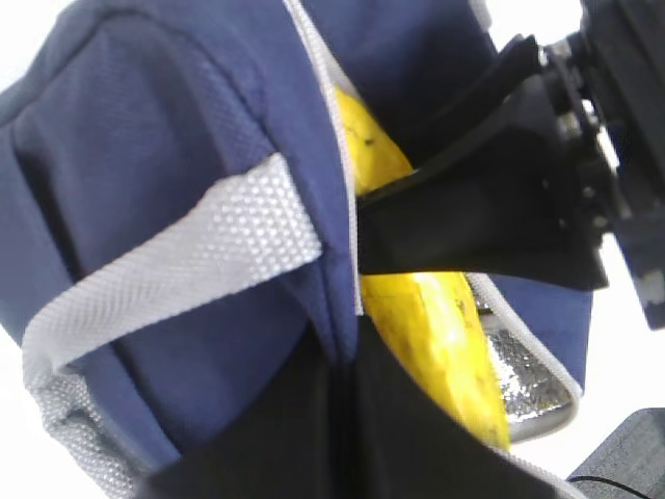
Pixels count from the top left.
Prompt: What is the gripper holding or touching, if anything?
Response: It seems to be touching the banana.

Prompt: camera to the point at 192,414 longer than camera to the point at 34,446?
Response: no

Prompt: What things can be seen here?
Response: A navy blue fabric bag with grey straps and trim, a yellow banana, a silvery item inside the bag, and black gripper fingers.

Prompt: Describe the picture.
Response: A black robotic gripper reaches into an open navy blue bag with grey trim, where a yellow banana lies next to something silvery.

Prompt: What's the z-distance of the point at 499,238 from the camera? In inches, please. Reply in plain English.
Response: 5.5 in.

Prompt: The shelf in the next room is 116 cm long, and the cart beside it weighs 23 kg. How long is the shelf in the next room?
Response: The shelf in the next room is 116 cm long.

